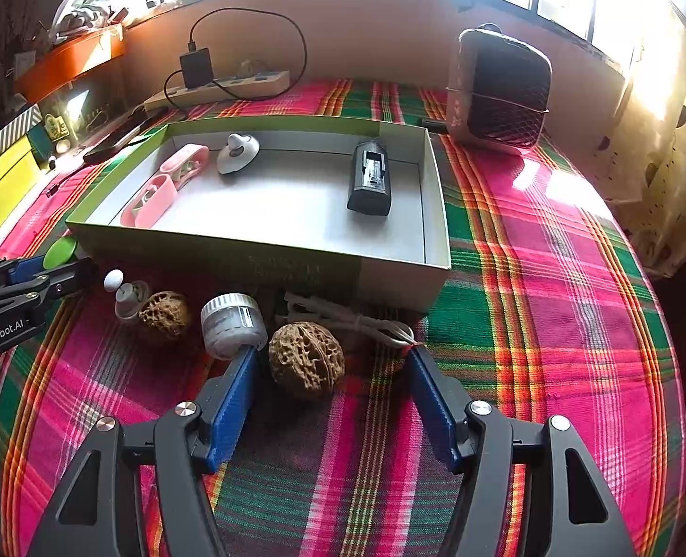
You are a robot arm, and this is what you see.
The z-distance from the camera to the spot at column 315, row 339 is 10.3 cm.
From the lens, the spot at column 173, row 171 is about 18.8 cm away.
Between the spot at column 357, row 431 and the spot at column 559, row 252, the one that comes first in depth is the spot at column 357, row 431.
